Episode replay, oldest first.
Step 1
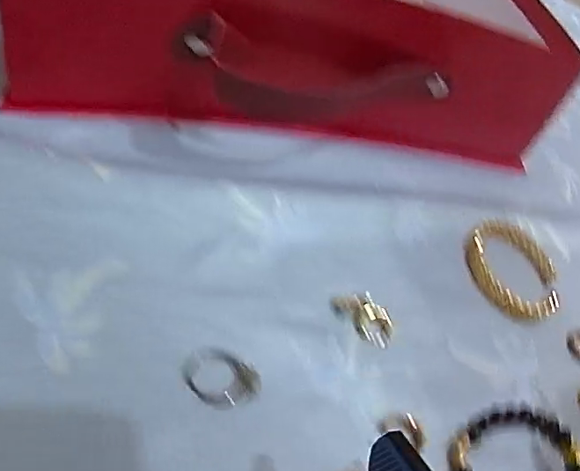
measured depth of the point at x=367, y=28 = 0.25 m
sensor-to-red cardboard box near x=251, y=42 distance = 0.25 m
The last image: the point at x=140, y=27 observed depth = 0.23 m
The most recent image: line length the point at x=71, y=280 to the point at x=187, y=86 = 0.12 m
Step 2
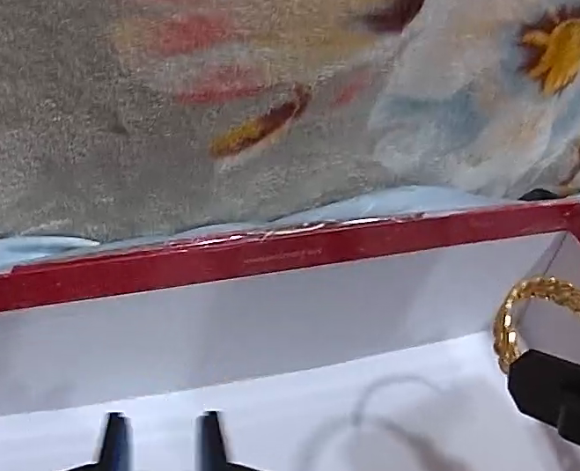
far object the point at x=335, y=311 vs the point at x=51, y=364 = the point at x=335, y=311
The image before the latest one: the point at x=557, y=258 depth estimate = 0.29 m
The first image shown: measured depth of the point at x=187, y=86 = 0.26 m
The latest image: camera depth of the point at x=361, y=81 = 0.28 m
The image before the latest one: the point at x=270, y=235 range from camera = 0.23 m
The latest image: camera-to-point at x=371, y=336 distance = 0.26 m
